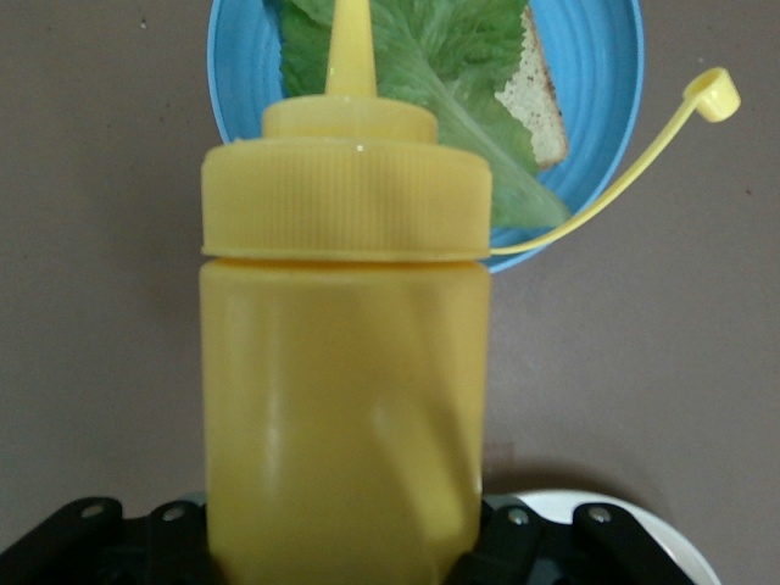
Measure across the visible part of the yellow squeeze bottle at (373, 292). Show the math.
True size ≈ 5.5 cm
Opposite edges: (201, 291), (487, 294)
Size in pixels = √((487 - 201)² + (294 - 291)²) = 286 px
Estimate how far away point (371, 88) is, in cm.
9.6
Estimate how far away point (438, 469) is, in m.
0.09
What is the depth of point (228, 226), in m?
0.09
